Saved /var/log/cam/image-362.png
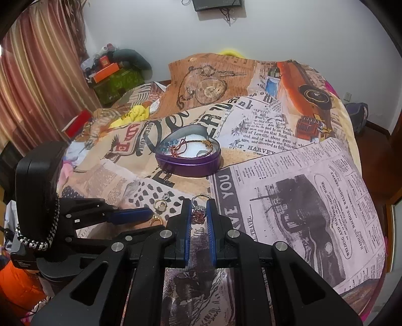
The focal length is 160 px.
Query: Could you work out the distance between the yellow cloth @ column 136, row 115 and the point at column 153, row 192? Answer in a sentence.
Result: The distance is about 512 mm.
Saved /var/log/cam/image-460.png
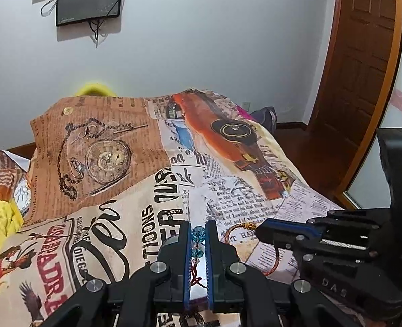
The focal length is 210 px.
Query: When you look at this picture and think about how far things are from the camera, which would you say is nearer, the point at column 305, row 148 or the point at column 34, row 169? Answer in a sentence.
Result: The point at column 34, row 169 is closest.
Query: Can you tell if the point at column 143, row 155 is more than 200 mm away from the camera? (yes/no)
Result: yes
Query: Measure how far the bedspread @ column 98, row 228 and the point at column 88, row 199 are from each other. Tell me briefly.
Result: roughly 194 mm
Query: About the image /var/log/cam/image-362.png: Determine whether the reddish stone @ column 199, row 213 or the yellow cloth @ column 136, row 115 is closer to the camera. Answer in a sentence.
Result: That would be the reddish stone.
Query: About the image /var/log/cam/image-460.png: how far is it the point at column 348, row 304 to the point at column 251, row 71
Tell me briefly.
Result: Around 1748 mm, point to point.
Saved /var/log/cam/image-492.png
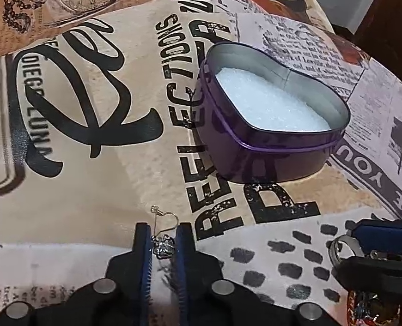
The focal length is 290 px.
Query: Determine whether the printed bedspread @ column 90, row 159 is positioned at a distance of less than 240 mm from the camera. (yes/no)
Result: yes
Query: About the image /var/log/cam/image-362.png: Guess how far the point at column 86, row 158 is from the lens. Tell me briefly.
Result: Somewhere near 397 mm.
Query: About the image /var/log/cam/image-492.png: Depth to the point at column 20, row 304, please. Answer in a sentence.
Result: It's about 61 mm away.
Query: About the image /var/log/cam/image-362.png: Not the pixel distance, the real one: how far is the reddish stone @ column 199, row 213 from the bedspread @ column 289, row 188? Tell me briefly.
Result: approx 137 mm
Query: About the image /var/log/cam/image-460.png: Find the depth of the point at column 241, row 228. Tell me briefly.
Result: Depth: 304 mm.
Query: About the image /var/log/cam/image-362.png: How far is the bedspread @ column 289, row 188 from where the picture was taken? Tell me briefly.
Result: Depth: 183 mm.
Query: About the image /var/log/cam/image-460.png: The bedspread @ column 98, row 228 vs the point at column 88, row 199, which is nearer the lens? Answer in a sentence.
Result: The closer one is the bedspread @ column 98, row 228.
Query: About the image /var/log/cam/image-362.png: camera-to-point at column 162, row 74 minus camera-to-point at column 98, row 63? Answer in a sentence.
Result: The point at column 162, row 74 is farther by 430 mm.
